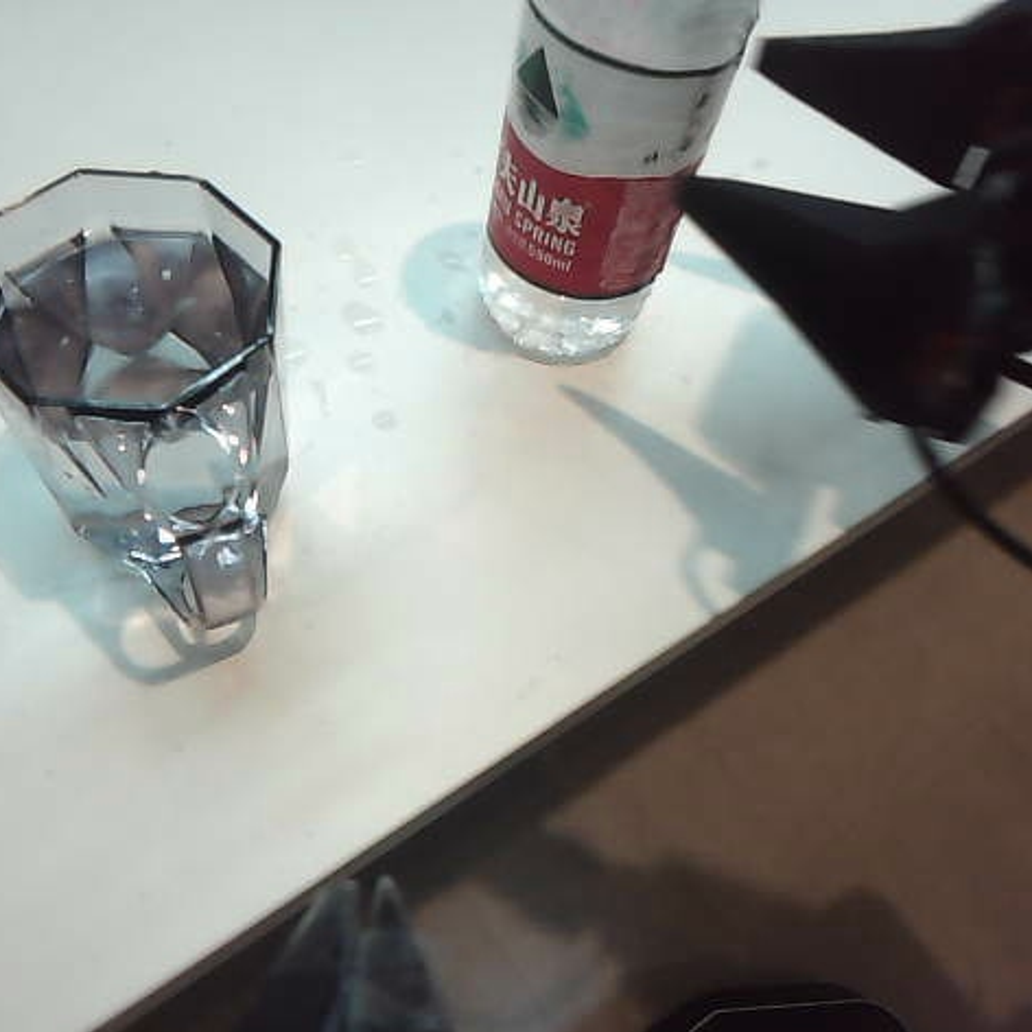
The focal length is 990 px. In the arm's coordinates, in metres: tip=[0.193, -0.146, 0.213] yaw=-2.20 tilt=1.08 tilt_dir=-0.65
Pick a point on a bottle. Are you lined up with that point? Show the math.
Bottle: pixel (619, 88)
Spot straight below the gripper: below the picture
Error right in the picture ≈ 0.053 m
Error up in the picture ≈ 0.239 m
Picture right, in the arm's axes = (cos(yaw), sin(yaw)) = (cos(-2.20), sin(-2.20)) = (-0.589, -0.808)
Picture up, in the arm's axes = (-sin(yaw), cos(yaw)) = (0.808, -0.589)
Move = error right · picture right + error up · picture up = 0.053 · (-0.589, -0.808) + 0.239 · (0.808, -0.589) = (0.162, -0.184) m
Goal = tip + move = (0.193, -0.146) + (0.162, -0.184) = (0.355, -0.330) m
Length of the move = √(0.162² + (-0.184)²) = 0.245 m
Lined up (within 0.02 m)? 0.245 ≥ 0.02, so no
